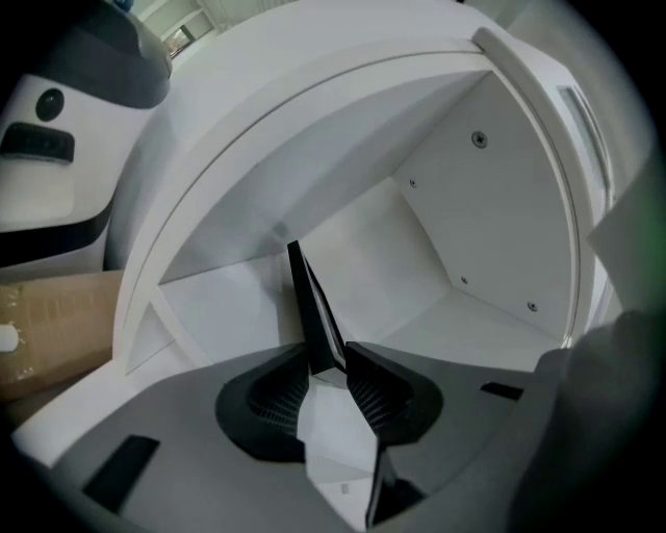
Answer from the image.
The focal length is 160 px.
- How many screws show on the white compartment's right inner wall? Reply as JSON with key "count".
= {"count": 4}
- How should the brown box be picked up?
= Hold it firmly by opposite sides without squeezing hard enough to crush the cardboard.
- Find the distance between pixel [385, 360] and the camera. [metres] Just the number.
= 0.070
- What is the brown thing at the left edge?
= It looks like a cardboard box with tape on it.
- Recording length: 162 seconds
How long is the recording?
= 162 seconds
- Is pixel [370, 385] nearer the camera than pixel [374, 321], or is it the reverse?
= pixel [370, 385]
